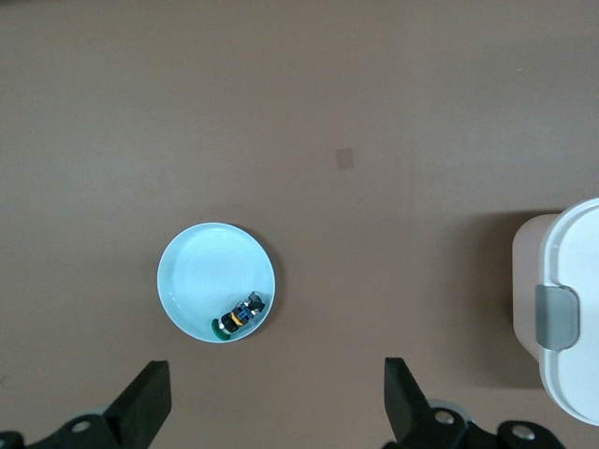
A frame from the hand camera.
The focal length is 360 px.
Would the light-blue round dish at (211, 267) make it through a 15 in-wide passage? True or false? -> true
